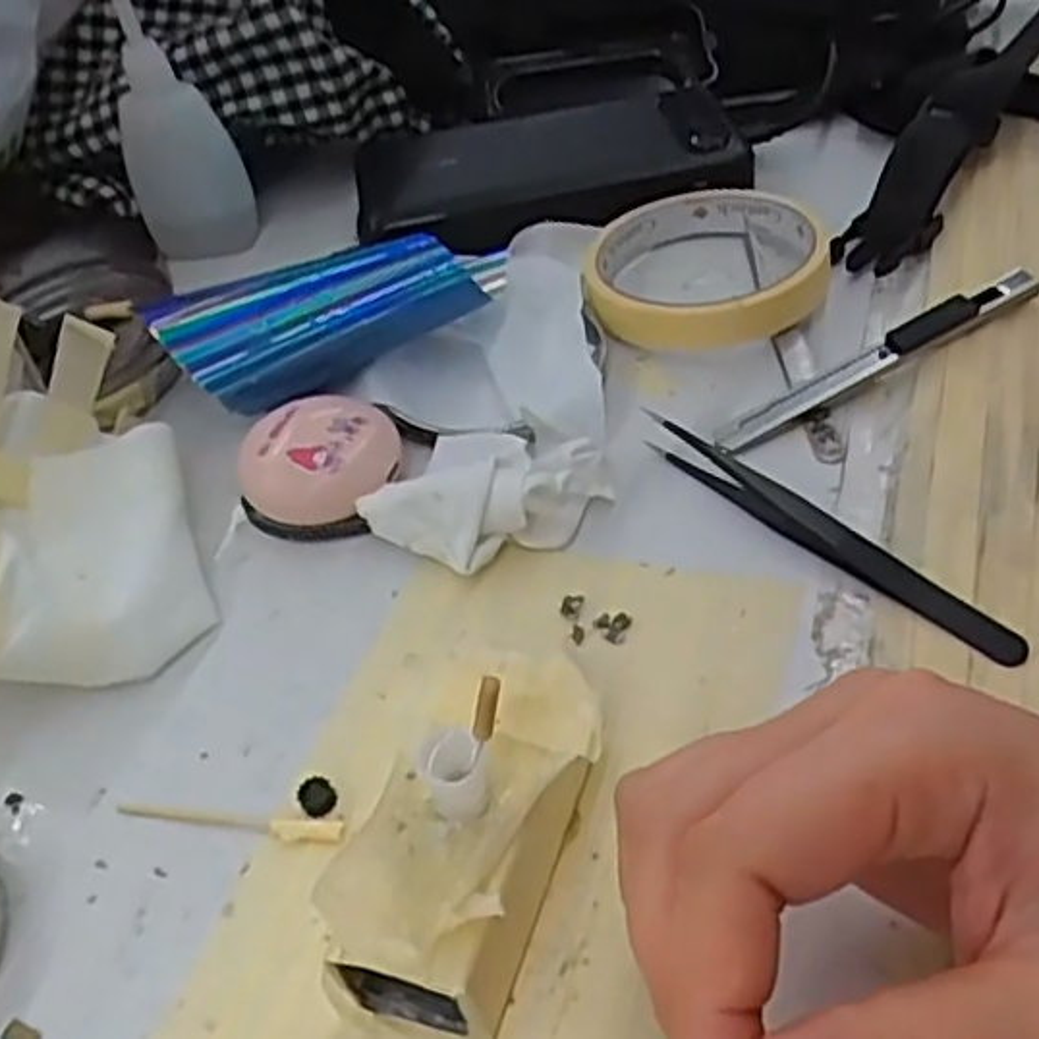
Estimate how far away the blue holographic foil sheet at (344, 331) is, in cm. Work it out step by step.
Opposite edges: (161, 345), (507, 252)
True span ≈ 11.7 cm
Span in the image = √((507 - 161)² + (345 - 252)²) = 358 px
Focal length ≈ 1120 px
Depth = focal length × true span / span in the image = 1120 × 11.7 / 358 = 36.6 cm
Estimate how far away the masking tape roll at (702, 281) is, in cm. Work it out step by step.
Opposite edges: (584, 290), (828, 248)
True span ≈ 9.0 cm
Span in the image = √((828 - 584)² + (290 - 248)²) = 248 px
Depth = focal length × true span / span in the image = 1120 × 9.0 / 248 = 40.6 cm
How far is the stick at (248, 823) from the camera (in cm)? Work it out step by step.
Opposite edges: (121, 813), (343, 831)
True span ≈ 5.4 cm
Span in the image = √((343 - 121)² + (831 - 813)²) = 223 px
Depth = focal length × true span / span in the image = 1120 × 5.4 / 223 = 27.1 cm
